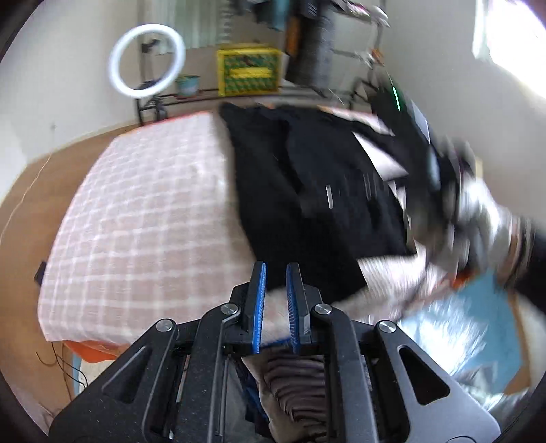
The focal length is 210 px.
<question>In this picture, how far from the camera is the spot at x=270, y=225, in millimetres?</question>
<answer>277 millimetres.</answer>
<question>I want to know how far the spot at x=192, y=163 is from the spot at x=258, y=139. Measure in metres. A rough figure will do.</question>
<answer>0.15 metres.</answer>
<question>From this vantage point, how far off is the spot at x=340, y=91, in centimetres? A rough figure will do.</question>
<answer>131 centimetres.</answer>
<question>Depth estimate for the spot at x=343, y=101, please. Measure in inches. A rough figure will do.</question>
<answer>52 inches.</answer>
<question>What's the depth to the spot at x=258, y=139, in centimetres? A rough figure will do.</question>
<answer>43 centimetres.</answer>
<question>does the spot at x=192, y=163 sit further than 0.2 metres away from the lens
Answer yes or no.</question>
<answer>Yes.</answer>
